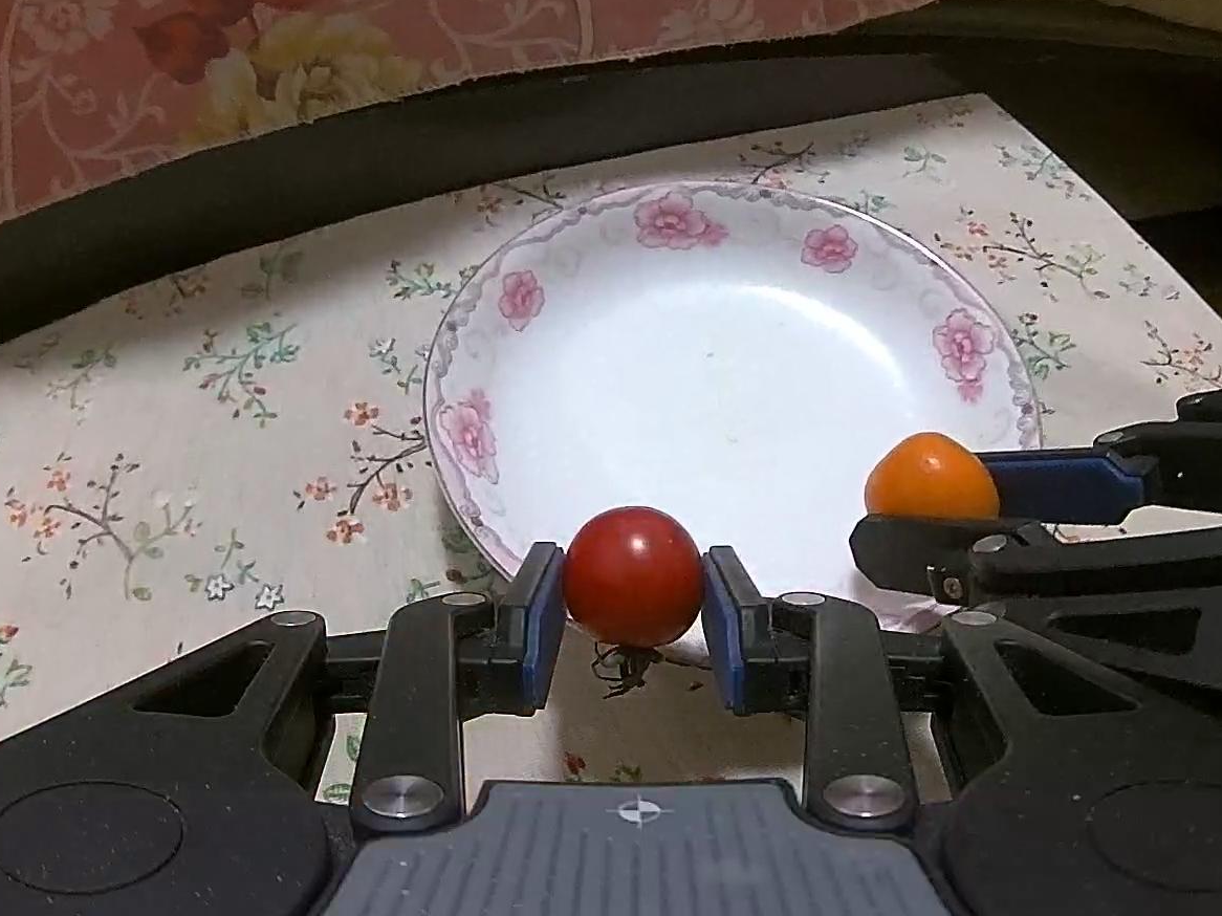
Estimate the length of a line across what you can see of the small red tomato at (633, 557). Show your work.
Real span ≈ 2.6 cm
Endpoints: (633, 507), (633, 647)
Span in pixels = 647 - 507 = 140 px
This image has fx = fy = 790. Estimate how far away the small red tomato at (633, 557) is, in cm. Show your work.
Distance from the camera = focal length × real span / span in pixels = 790 × 2.6 / 140 = 14.7 cm
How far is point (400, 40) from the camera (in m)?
0.27
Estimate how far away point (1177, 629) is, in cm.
8.7
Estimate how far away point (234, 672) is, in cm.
7.9
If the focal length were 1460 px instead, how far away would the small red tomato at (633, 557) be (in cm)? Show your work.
Distance from the camera = focal length × real span / span in pixels = 1460 × 2.6 / 140 = 27.1 cm
